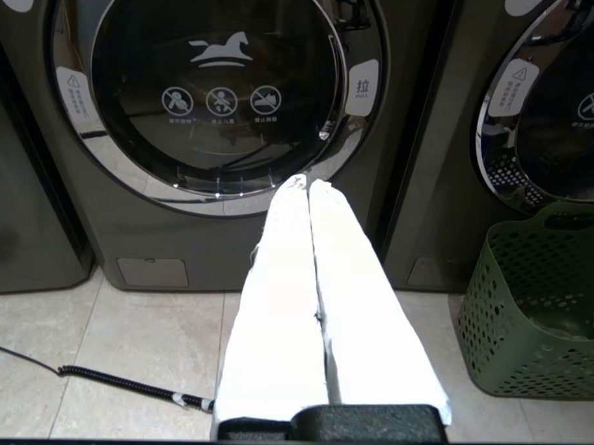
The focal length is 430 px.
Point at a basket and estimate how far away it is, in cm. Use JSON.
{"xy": [568, 321], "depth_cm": 102.9}
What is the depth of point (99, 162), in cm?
78.3
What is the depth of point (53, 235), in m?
0.966
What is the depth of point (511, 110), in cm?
71.1
